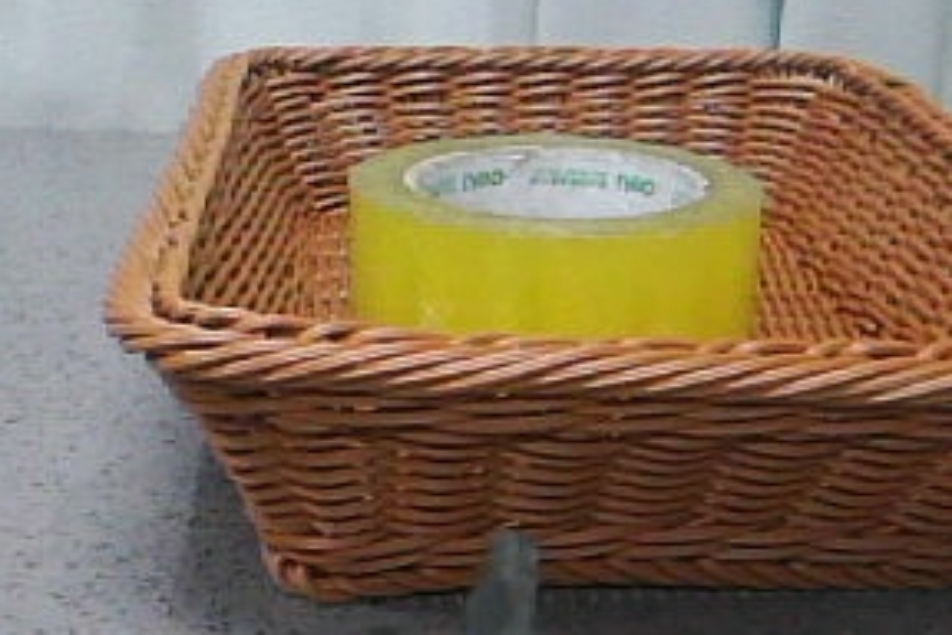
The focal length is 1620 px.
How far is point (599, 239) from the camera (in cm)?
38.4
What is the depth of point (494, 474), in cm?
31.4
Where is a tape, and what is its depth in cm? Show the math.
Pixel: (586, 239)
Edge pixels: (352, 236), (758, 236)
Size in pixels = 758 − 352 = 406 px
Physical size ≈ 10.4 cm
Distance from the camera = focal length × physical size ÷ size in pixels = 1620 × 10.4 ÷ 406 = 41.5 cm
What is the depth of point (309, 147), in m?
0.597
